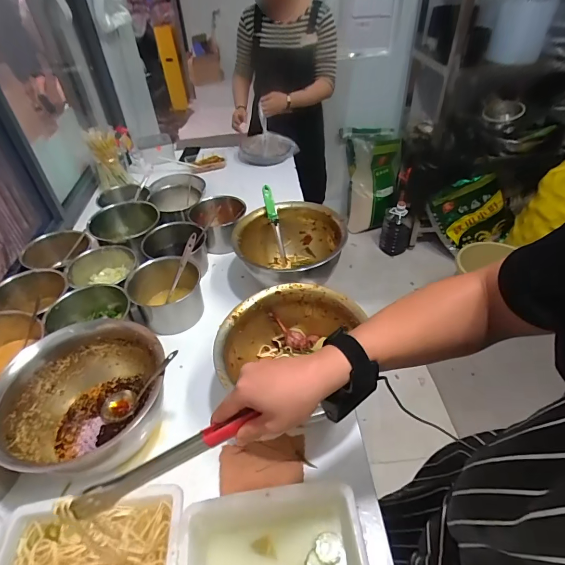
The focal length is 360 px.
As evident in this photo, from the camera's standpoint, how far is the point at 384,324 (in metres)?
0.411

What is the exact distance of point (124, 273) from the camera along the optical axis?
101.8cm

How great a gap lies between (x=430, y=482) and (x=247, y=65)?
148.1 centimetres

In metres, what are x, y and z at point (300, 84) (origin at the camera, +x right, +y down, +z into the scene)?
(0.073, -0.803, 1.471)

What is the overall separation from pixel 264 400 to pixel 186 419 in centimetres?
42.2

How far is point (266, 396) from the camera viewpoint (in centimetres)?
37.3

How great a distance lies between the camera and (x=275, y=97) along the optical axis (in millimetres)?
1353

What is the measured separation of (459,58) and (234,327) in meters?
1.825

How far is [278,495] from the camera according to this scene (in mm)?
539

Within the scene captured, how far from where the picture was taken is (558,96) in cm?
205.3

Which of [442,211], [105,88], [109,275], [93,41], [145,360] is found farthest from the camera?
[442,211]

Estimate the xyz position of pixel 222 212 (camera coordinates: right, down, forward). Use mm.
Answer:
(-193, -224, 1163)

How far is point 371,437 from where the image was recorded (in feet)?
4.387

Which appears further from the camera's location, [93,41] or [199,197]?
[93,41]

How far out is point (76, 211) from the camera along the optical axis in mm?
1367

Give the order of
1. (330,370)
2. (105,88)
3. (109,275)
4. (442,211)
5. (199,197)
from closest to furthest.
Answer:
1. (330,370)
2. (109,275)
3. (199,197)
4. (105,88)
5. (442,211)

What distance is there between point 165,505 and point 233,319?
32.2 cm

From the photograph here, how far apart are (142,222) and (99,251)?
0.228 metres

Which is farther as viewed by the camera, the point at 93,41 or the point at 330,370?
the point at 93,41

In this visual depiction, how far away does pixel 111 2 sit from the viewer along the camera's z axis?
1382 mm

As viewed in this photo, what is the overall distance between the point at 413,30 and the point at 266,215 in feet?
6.083

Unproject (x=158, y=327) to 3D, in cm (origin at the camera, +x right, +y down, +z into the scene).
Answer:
(-29.4, 10.7, 86.2)

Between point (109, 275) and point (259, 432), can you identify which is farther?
point (109, 275)
